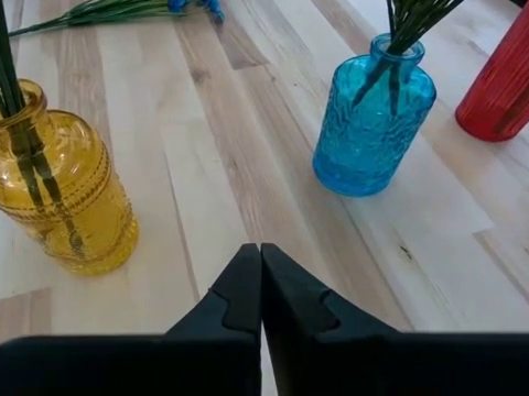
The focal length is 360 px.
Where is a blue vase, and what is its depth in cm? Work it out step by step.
Pixel: (382, 89)
Endpoints: (327, 103), (418, 129)
Size in pixels = sqrt((418 - 327)^2 + (129 - 103)^2) = 95 px
Actual size: about 6.0 cm
Depth = focal length * actual size / size in pixels = 360 * 6.0 / 95 = 22.7 cm
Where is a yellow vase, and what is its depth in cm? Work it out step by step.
Pixel: (50, 180)
Endpoints: (12, 217), (93, 130)
Size in pixels = sqrt((93 - 12)^2 + (217 - 130)^2) = 119 px
Actual size: about 6.0 cm
Depth = focal length * actual size / size in pixels = 360 * 6.0 / 119 = 18.2 cm
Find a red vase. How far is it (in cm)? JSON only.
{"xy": [527, 70], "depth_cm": 25.5}
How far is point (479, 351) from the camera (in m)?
0.034
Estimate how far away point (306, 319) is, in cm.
6.2
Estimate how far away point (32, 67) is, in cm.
38.2
